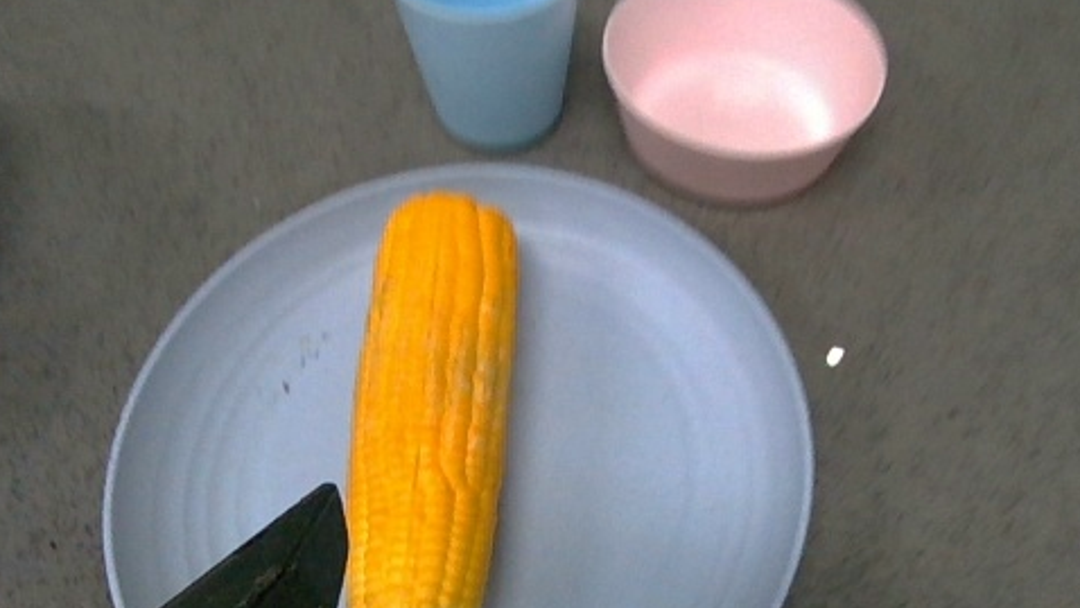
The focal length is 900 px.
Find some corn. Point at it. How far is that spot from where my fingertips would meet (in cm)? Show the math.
Where the fingertips would meet: at (697, 509), depth ≈ 10.0 cm
Corn: at (432, 387), depth ≈ 27.7 cm
Forward = object depth - fingertip depth = 27.7 - 10.0 = 17.7 cm
Right of the fingertips ≈ -6.8 cm
Down from the fingertips ≈ 0.2 cm
Distance = √(forward² + right² + down²) = √(17.7² + (-6.8)² + 0.2²) = 19.0 cm
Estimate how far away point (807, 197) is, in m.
0.393
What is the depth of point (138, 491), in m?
0.282
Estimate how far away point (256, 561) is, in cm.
8.5
